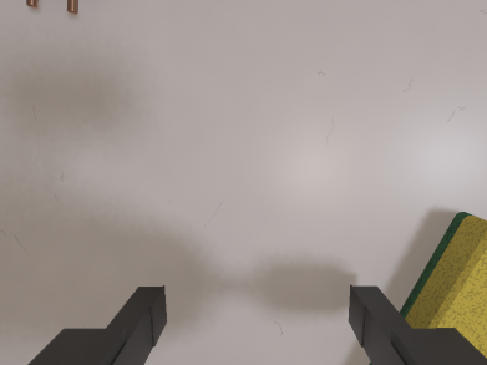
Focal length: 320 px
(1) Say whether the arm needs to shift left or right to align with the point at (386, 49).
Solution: right
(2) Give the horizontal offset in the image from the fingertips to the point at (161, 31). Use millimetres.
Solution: 44 millimetres left
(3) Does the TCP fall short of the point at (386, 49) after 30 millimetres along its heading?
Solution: nope
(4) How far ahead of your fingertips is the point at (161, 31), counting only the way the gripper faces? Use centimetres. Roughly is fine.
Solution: 2 centimetres
